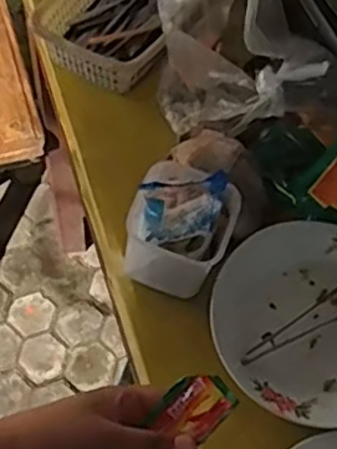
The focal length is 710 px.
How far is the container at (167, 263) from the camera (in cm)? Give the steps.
Endpoints: (126, 219), (238, 219)
Actual span ≈ 10.6 cm
Apparent span = 238 - 126 = 112 px
Depth = focal length × actual span / apparent span = 710 × 10.6 / 112 = 67.2 cm
